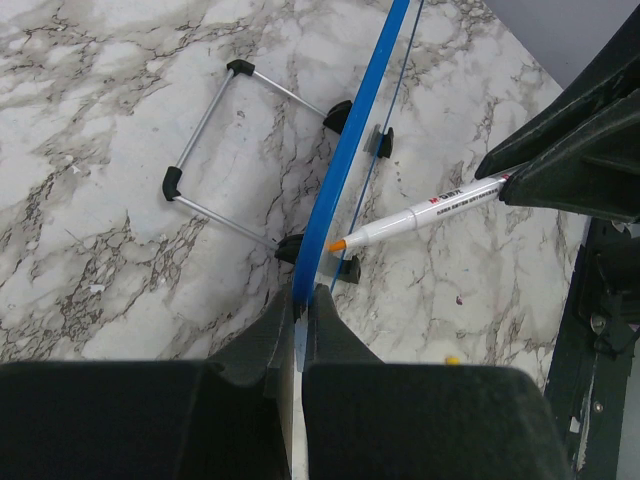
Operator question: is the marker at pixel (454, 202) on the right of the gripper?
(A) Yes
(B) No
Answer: (A) Yes
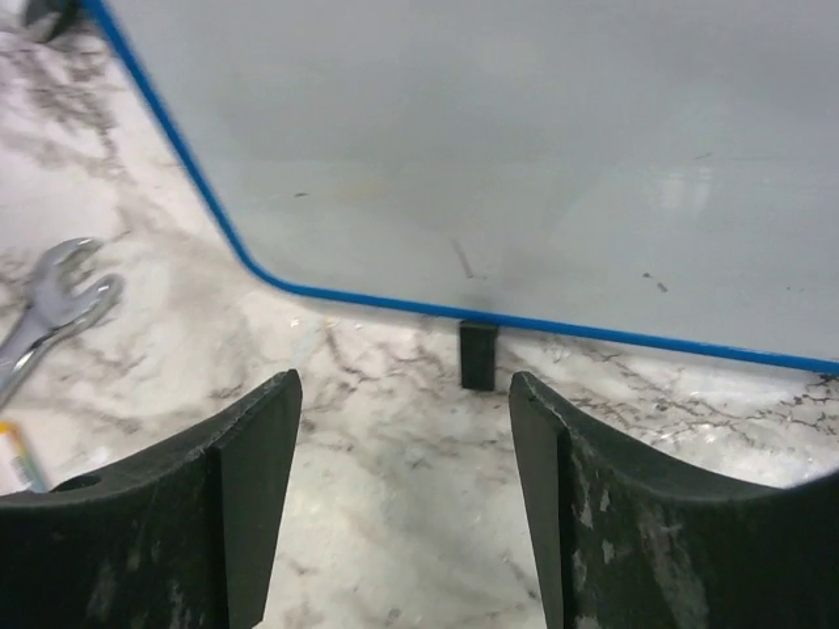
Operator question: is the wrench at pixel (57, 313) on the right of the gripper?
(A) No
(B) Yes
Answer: (A) No
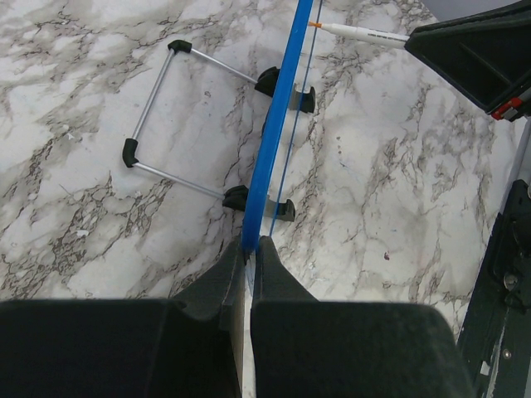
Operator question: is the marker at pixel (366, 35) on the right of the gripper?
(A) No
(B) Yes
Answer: (B) Yes
